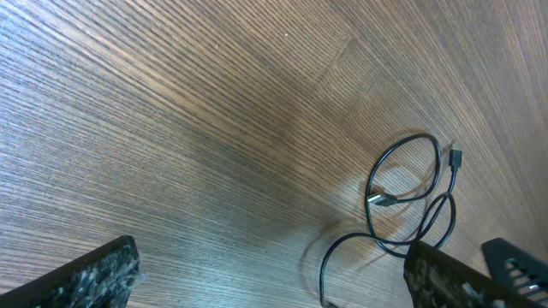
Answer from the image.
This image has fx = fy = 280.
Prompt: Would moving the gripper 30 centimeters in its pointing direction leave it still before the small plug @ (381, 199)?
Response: No

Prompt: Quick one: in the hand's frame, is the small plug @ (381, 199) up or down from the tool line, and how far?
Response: Down 7.4 centimeters

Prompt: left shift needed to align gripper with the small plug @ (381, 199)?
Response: No

